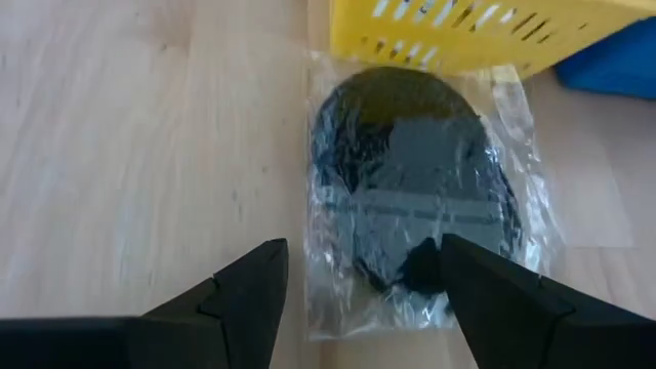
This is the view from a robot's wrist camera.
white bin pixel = no white bin in this image
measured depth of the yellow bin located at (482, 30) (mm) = 120
